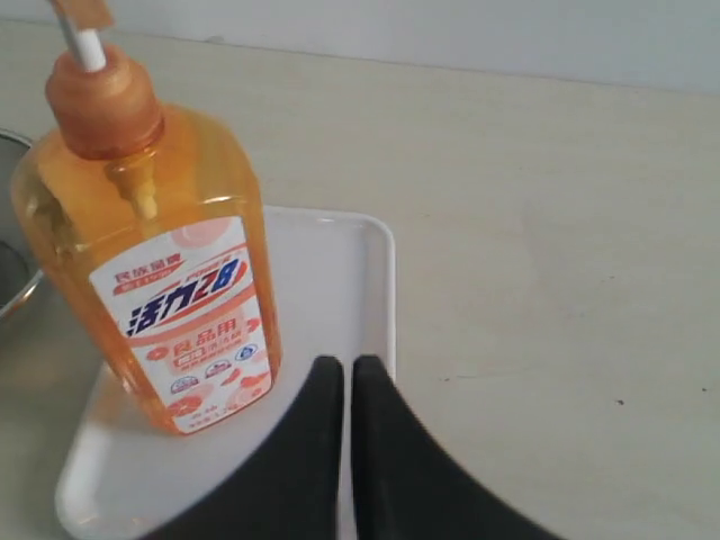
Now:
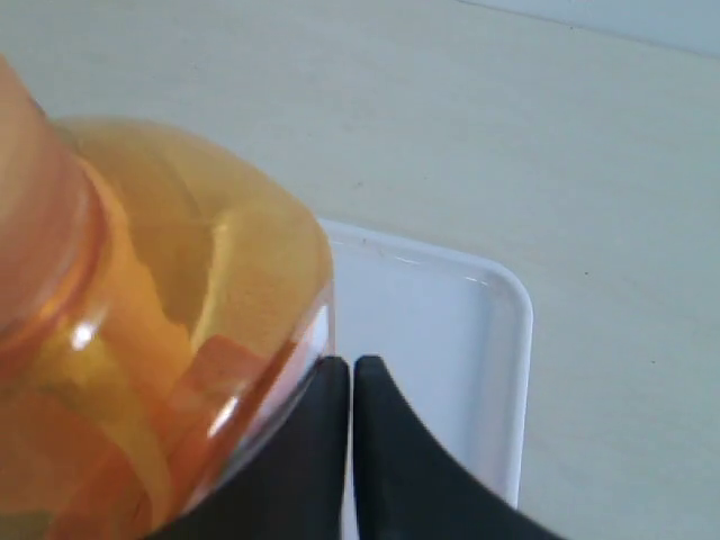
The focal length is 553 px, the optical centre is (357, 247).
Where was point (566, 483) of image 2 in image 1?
[425, 333]
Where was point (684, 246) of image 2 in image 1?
[490, 190]
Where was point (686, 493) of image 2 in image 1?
[500, 327]
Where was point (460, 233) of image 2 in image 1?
[342, 201]
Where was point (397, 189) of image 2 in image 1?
[294, 179]
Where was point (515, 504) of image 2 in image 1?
[393, 348]
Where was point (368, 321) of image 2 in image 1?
[285, 262]
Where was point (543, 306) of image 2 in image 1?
[402, 237]
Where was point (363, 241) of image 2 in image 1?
[275, 213]
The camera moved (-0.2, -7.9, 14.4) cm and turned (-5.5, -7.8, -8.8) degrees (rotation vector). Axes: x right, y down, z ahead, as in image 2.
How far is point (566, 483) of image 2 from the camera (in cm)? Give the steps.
Match in image 1: (425, 333)
Lens distortion: small
With the camera's turn undone = (425, 333) rotated by (5.5, 7.8, 8.8) degrees = (491, 296)
Disparity in y = 296 - 483 = -187 px
Pixels from centre = 296 - 247 = 49 px
Depth = (focal length * move down - pixels from centre * move ahead) / disparity = (553 * (-7.9) - 49 * 14.4) / (-187) = (-4368.7 - 705.6) / (-187) = -5074.3 / (-187) = 27.1 cm
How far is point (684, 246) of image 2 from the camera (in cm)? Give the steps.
Match in image 1: (490, 190)
Lens distortion: small
With the camera's turn undone = (490, 190) rotated by (5.5, 7.8, 8.8) degrees = (587, 160)
Disparity in x = 587 - 684 = -97 px
Pixels from centre = 587 - 357 = 230 px
Depth = (focal length * move right - pixels from centre * move ahead) / disparity = (553 * (-0.2) - 230 * 14.4) / (-97) = (-110.6 - 3312) / (-97) = -3422.6 / (-97) = 35.3 cm
